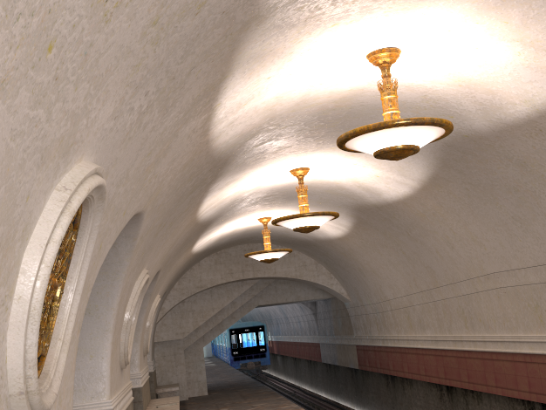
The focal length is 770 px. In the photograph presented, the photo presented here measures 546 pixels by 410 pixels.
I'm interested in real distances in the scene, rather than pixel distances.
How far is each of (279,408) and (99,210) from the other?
13295 mm

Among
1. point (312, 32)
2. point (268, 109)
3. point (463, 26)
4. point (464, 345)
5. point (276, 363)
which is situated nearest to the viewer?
point (312, 32)

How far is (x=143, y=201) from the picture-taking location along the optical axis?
634 cm

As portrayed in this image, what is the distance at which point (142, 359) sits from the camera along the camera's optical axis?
14.7m

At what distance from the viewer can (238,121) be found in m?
7.19

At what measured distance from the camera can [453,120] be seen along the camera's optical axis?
8.47 m

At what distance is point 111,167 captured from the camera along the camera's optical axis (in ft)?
14.2

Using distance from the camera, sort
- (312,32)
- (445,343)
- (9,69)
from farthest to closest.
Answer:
(445,343) → (312,32) → (9,69)

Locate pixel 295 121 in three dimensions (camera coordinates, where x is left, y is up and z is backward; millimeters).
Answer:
(-246, 912, -8495)

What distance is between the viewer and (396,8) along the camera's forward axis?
576 cm

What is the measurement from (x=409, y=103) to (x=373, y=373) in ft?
43.7

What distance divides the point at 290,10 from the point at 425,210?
746 centimetres

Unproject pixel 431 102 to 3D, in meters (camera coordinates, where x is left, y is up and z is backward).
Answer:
(-1.67, 1.08, -8.11)

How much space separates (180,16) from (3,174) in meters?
1.48

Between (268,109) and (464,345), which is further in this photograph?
(464,345)

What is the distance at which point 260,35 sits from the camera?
510 cm

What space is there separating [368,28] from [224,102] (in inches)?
50.0

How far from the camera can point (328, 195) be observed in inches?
534

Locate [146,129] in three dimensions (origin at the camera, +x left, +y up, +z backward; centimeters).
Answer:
(76, 45, -465)

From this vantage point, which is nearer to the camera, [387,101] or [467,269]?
[387,101]

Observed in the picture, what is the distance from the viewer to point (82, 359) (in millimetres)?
7771

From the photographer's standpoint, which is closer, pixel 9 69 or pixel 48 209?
pixel 9 69

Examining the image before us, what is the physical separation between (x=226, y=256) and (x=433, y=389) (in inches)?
287
